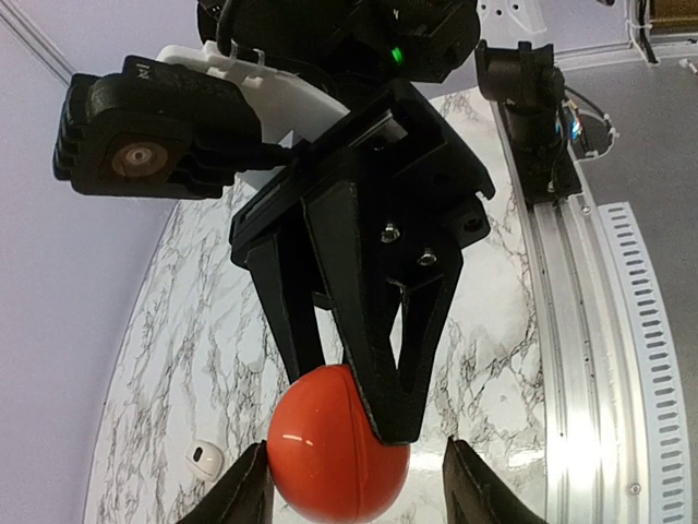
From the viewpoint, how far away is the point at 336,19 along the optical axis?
144 millimetres

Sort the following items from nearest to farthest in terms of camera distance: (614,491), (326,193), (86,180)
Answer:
1. (86,180)
2. (326,193)
3. (614,491)

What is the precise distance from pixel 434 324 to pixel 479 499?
0.228 feet

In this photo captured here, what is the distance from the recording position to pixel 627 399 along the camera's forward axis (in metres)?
0.235

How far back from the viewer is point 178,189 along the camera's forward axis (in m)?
0.100

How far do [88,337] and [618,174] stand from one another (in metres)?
0.887

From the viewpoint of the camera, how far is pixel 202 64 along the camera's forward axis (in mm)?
87

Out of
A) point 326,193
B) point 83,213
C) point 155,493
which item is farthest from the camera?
point 83,213

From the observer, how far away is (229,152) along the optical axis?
93mm

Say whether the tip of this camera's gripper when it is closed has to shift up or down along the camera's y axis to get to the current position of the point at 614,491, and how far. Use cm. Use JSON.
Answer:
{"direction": "down", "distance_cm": 12.1}

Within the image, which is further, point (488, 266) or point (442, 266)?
point (488, 266)

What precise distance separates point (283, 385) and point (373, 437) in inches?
12.95

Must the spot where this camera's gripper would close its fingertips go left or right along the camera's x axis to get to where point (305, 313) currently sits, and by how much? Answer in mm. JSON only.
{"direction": "left", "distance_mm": 18}

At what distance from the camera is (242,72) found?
96 millimetres

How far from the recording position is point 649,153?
0.327 metres

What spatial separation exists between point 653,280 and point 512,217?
0.547 feet

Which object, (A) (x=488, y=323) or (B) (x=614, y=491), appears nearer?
(B) (x=614, y=491)

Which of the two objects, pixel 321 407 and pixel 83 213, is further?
pixel 83 213

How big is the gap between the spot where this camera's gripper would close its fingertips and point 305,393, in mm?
24

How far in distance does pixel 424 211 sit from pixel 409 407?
67 mm

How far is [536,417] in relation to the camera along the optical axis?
0.266 metres

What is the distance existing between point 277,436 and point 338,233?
0.059m

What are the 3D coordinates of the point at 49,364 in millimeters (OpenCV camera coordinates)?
(-555, 171, 493)

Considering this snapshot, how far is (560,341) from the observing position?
0.952ft

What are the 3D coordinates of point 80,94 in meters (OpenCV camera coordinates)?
(-0.065, -0.042, 0.064)

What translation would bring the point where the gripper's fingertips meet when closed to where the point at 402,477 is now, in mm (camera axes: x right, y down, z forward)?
(14, 11, 7)

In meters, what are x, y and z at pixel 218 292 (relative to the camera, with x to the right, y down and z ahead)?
(-0.212, 0.035, 0.543)
